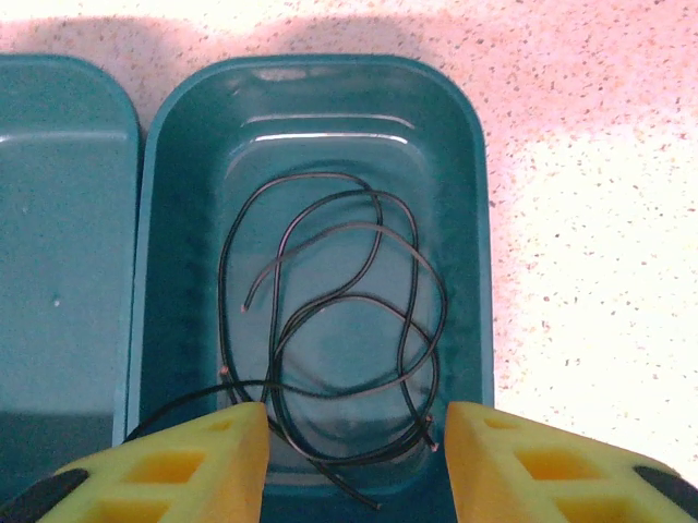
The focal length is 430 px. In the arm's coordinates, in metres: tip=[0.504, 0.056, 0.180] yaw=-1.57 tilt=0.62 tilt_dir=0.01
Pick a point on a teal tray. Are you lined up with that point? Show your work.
Teal tray: at (69, 125)
Spot straight below the gripper: (359, 367)
Error right in the picture ≈ -0.180 m
Error up in the picture ≈ 0.151 m
Picture right, in the arm's axes = (cos(yaw), sin(yaw)) = (cos(-1.57), sin(-1.57)) = (0.001, -1.000)
Picture up, in the arm's axes = (-sin(yaw), cos(yaw)) = (1.000, 0.001)
Move = error right × picture right + error up × picture up = -0.180 × (0.001, -1.000) + 0.151 × (1.000, 0.001) = (0.151, 0.180) m
Target = tip + move = (0.504, 0.056) + (0.151, 0.180) = (0.655, 0.236) m
Distance to move = √(0.151² + 0.180²) = 0.235 m
Lined up (within 0.02 m)? 0.235 ≥ 0.02, so no
